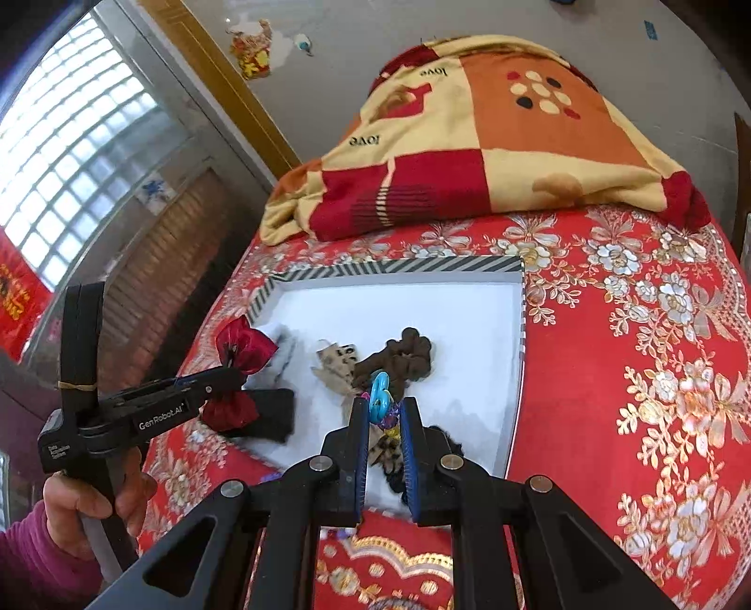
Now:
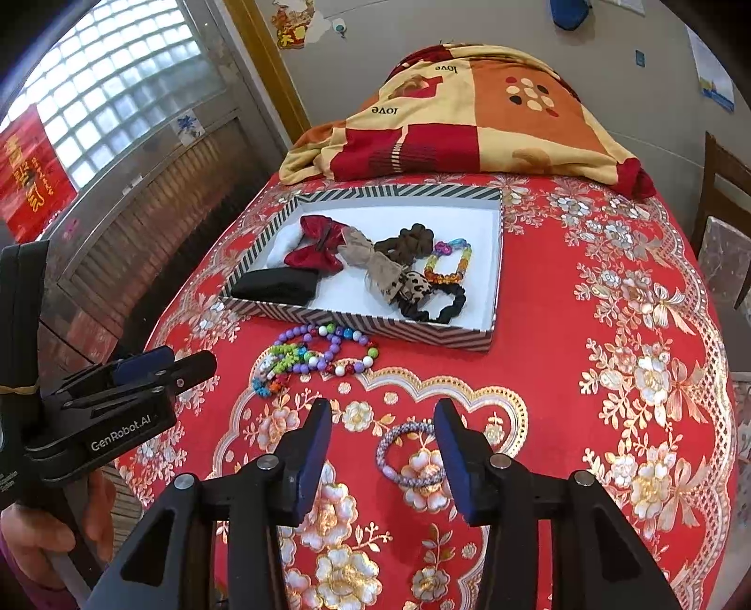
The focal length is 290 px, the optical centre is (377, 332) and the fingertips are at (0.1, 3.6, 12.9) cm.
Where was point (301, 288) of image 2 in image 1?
[278, 422]
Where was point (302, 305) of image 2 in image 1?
[282, 442]
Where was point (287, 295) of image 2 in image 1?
[265, 432]
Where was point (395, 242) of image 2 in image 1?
[382, 360]
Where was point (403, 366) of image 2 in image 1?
[390, 538]
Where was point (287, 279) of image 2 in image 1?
[264, 413]
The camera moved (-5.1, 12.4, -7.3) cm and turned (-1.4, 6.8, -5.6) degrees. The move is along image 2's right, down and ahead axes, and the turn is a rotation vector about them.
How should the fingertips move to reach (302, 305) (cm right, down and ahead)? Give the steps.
Same point in image 1: (282, 442)
Lens distortion: too large to triangulate
Depth ≈ 32.5 cm
Right of the camera ≈ -8.6 cm
Down from the camera ≈ -3.2 cm
Offset = (right, down, depth) - fingertips = (-8.6, -3.2, 32.5) - (0.1, 3.6, 12.9) = (-8.7, -6.8, 19.6) cm
Would the fingertips close on that exact spot? no
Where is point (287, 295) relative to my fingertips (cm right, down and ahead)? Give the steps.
Same point in image 1: (265, 432)
Lens distortion: too large to triangulate
Depth ≈ 32.7 cm
Right of the camera ≈ -10.7 cm
Down from the camera ≈ -4.4 cm
Offset = (right, down, depth) - fingertips = (-10.7, -4.4, 32.7) - (0.1, 3.6, 12.9) = (-10.8, -8.0, 19.8) cm
Would the fingertips close on that exact spot? no
